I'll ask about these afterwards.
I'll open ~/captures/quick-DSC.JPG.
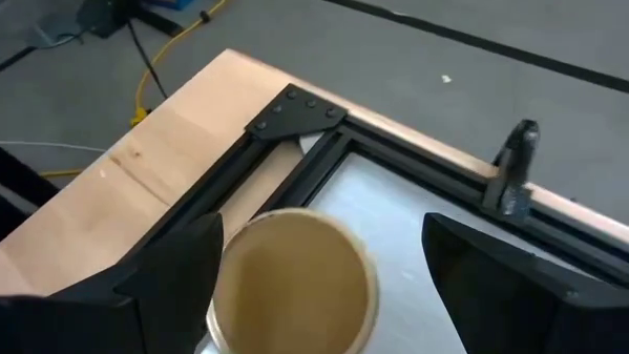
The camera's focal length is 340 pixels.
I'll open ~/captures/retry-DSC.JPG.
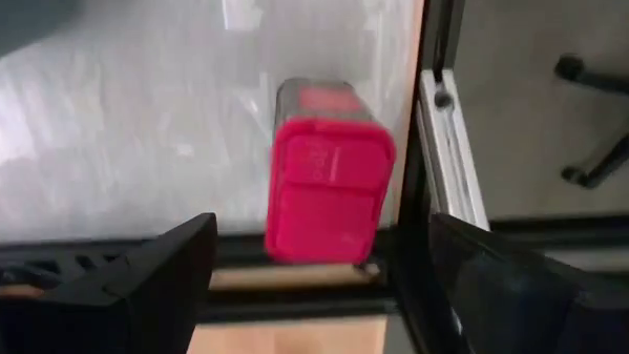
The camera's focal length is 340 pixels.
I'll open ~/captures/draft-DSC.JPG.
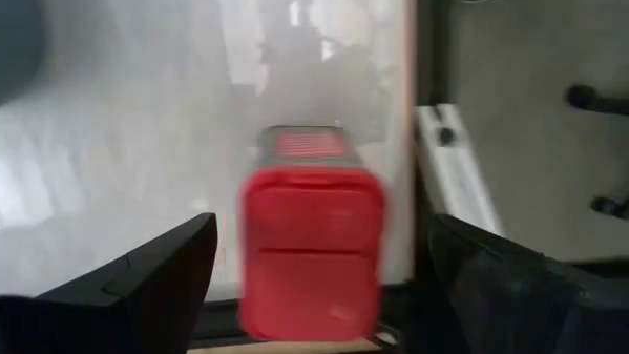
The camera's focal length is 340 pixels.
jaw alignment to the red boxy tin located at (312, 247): left: 0.4 centimetres, down: 0.8 centimetres
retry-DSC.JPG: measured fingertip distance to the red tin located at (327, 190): 3.6 centimetres
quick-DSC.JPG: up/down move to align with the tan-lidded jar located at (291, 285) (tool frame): down: 2.3 centimetres
